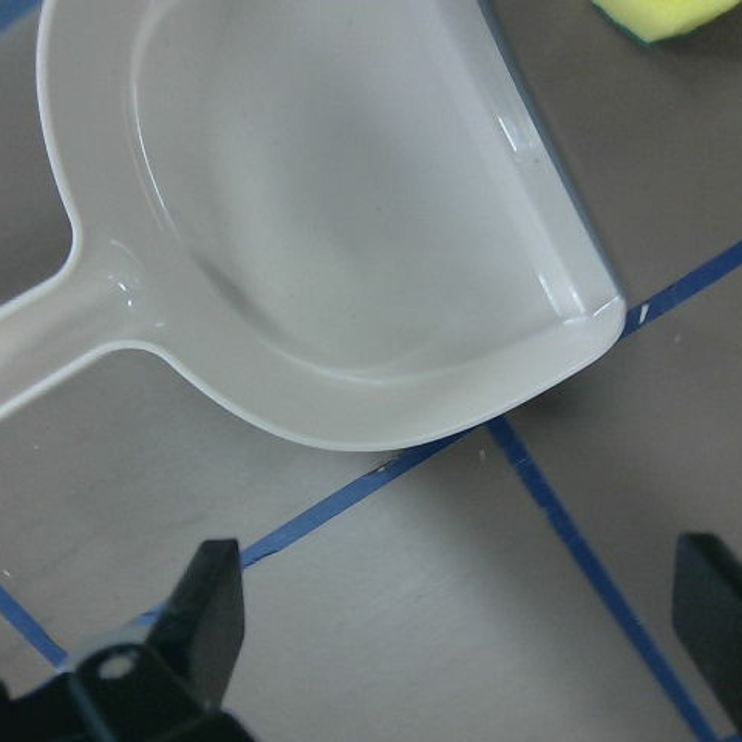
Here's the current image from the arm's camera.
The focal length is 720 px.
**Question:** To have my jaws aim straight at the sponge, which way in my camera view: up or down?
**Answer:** Up, as the camera sees it.

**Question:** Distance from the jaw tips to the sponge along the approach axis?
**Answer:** Roughly 153 mm.

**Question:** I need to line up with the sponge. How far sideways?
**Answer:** My estimate is 76 mm to the right.

